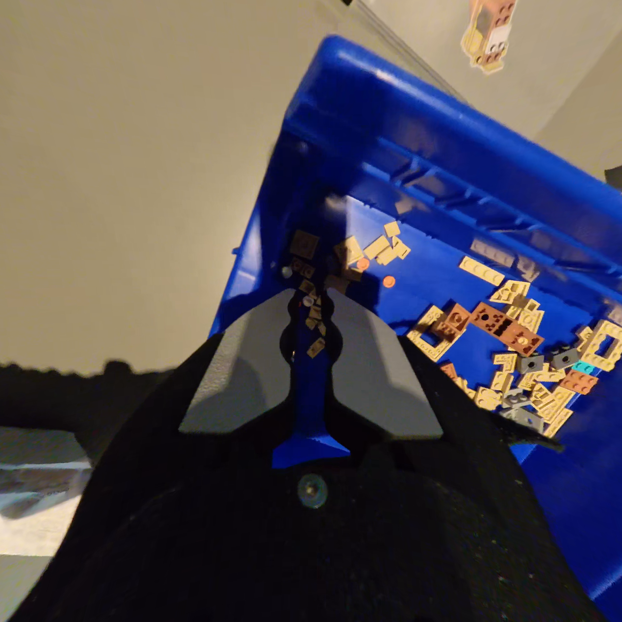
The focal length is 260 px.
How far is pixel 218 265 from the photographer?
0.593 feet

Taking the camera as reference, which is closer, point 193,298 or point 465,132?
point 465,132

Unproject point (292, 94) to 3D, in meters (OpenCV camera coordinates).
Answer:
(-0.011, -0.126, 0.152)

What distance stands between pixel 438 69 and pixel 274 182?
11.9 centimetres

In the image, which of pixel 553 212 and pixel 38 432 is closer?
pixel 553 212

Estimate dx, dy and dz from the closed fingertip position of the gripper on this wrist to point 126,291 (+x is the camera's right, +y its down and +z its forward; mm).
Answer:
(-131, -5, 41)

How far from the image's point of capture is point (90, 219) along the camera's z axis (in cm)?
17.0

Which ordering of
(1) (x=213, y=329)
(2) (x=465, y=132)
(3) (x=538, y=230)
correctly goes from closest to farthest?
(2) (x=465, y=132), (3) (x=538, y=230), (1) (x=213, y=329)

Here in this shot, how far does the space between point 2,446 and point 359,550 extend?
278 millimetres

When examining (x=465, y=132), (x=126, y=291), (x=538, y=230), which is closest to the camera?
(x=465, y=132)

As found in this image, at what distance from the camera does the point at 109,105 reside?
0.152 m

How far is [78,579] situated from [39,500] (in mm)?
251

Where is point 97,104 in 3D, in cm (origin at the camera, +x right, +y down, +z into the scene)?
(-12.4, -12.0, 15.2)

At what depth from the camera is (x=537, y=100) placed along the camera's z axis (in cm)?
15.0

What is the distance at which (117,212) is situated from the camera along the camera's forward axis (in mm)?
169

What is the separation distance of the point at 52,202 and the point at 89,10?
0.106 m

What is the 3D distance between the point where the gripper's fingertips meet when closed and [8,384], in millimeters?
254

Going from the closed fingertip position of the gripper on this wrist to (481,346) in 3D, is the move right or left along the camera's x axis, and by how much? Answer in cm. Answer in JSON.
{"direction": "right", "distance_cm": 12.9}

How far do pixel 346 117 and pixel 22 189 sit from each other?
20.9cm

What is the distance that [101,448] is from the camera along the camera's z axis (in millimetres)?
225

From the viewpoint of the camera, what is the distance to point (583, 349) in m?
0.190

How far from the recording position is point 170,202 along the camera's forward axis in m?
0.168

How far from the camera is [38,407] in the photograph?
0.694 ft

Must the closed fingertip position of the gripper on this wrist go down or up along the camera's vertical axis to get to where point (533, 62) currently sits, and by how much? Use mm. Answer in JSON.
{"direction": "up", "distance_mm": 128}

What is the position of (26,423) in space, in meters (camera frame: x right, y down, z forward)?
(-0.235, 0.093, 0.216)

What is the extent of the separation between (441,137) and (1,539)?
400 millimetres

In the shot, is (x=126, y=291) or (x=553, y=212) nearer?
(x=553, y=212)
